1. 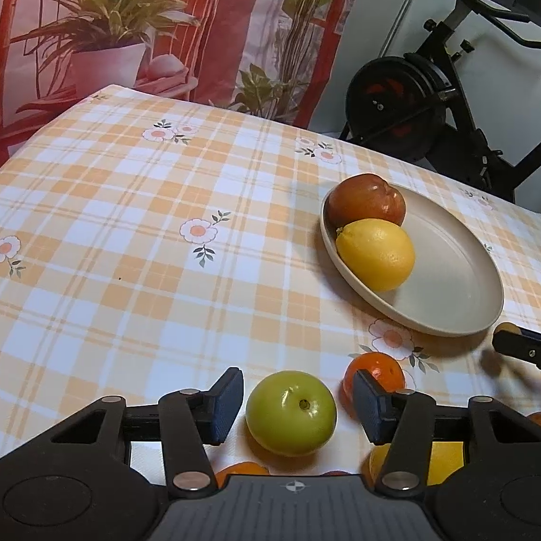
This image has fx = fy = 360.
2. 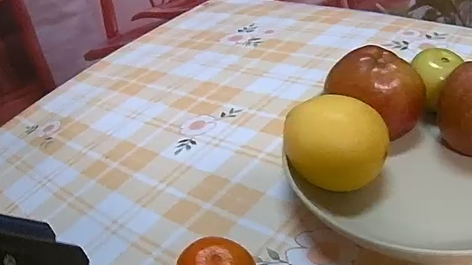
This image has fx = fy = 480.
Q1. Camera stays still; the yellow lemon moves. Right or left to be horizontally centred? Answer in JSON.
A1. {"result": "left"}

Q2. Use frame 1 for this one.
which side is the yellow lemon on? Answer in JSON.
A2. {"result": "right"}

